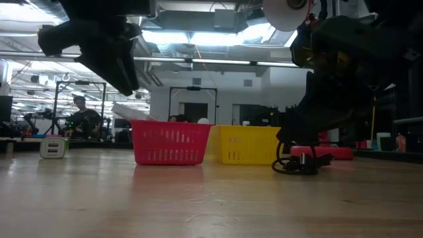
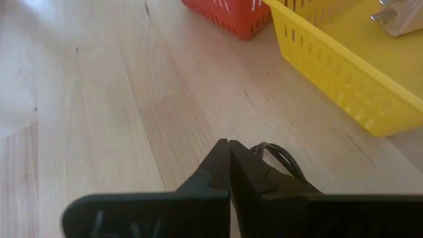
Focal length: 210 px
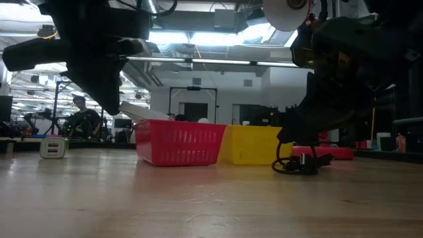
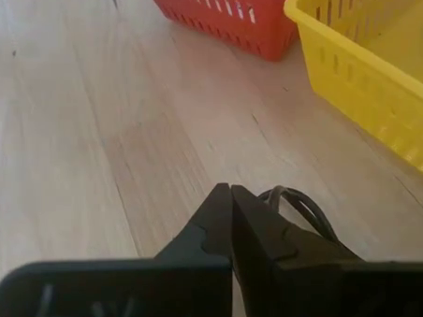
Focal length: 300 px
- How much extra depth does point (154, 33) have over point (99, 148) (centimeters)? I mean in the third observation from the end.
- 6 cm
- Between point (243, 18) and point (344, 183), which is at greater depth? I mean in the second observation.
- point (243, 18)
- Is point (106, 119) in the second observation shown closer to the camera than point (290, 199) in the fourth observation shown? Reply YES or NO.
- NO
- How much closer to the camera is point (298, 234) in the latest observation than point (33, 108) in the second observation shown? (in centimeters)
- 15 cm
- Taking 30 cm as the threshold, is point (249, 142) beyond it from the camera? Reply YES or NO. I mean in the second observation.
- NO
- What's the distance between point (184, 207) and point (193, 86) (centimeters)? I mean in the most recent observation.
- 8 cm
